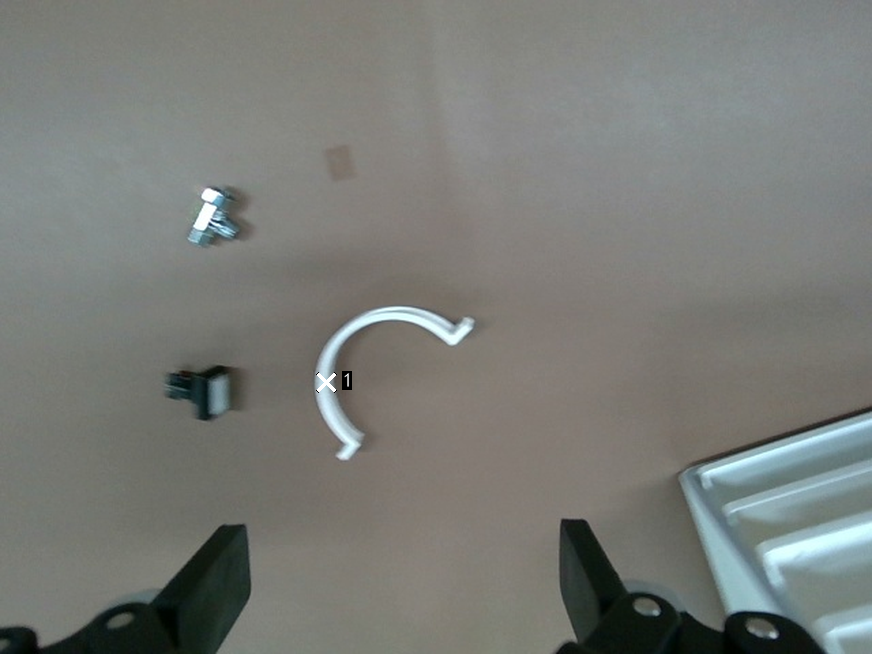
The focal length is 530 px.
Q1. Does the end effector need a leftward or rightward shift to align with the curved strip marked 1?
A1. Left

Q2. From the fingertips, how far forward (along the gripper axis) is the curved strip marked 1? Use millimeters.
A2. 372 mm

